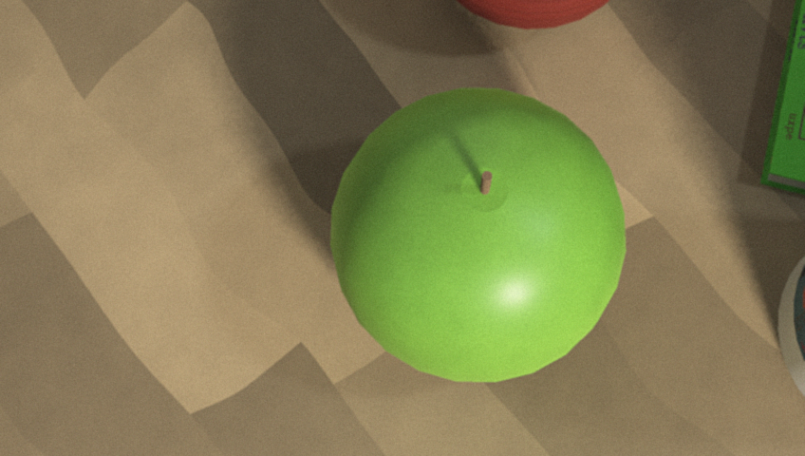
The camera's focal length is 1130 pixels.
### What distance separates the spot at pixel (x=384, y=45) from the camera?
37.6 cm

### Can you estimate how far the spot at pixel (x=613, y=210) is from the spot at pixel (x=758, y=355)?
8.3 cm

### What is the depth value of the spot at pixel (x=57, y=367)?
34.5 cm

### How do the spot at pixel (x=613, y=210) and the spot at pixel (x=758, y=355) compare, which is closer to the camera?
the spot at pixel (x=613, y=210)

### Distance of the spot at pixel (x=793, y=76) from the lens?
36.0 cm

### For this image, determine the depth of the spot at pixel (x=322, y=88).
37.2 cm

### Work out how far the spot at pixel (x=640, y=181) is from the camera's viewpoint.
36.1 cm

